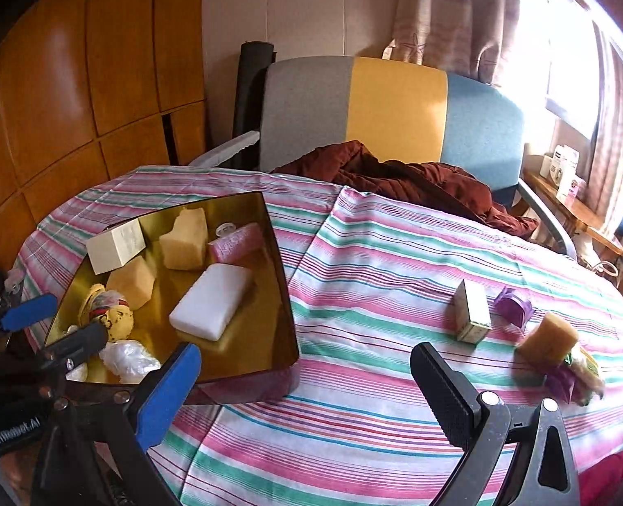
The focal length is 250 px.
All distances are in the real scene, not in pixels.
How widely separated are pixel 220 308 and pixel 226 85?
1426 mm

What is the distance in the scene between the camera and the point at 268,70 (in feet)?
2.917

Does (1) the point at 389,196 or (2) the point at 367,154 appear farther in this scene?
(2) the point at 367,154

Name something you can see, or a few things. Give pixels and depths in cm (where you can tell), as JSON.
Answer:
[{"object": "tray", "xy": [284, 294]}, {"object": "dark red garment", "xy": [409, 179], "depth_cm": 55.2}, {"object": "yellow sponge", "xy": [550, 337]}]

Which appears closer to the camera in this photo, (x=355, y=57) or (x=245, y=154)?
(x=355, y=57)

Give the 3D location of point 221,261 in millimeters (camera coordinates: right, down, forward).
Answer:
(-108, 10, 289)

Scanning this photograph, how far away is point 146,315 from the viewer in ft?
0.789

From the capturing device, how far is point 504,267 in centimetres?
32.9

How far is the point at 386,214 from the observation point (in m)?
0.417

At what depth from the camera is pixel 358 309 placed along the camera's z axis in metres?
0.257

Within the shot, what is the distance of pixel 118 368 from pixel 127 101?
3.708 ft

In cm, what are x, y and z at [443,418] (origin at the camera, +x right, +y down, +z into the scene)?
(4.9, 5.9, 6.8)

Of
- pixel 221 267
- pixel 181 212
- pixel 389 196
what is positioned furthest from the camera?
pixel 389 196

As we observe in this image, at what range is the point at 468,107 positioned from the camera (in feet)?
2.337

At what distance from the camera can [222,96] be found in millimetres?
1190

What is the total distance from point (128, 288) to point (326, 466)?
26.8 cm

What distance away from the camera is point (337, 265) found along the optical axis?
322 mm

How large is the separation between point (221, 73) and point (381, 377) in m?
1.568
